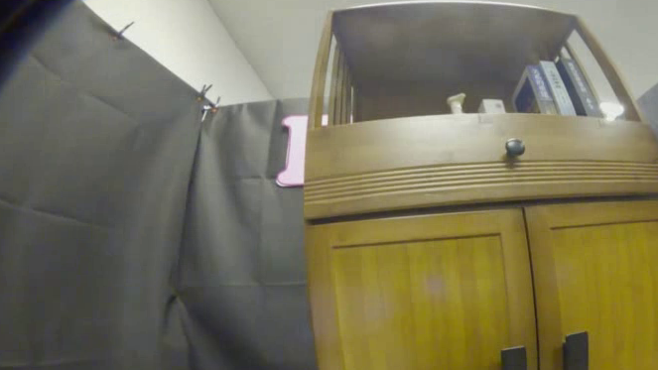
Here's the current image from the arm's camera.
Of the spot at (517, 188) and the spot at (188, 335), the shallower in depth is the spot at (517, 188).
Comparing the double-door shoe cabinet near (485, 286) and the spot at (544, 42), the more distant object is the spot at (544, 42).
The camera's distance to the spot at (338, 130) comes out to 0.198 metres.
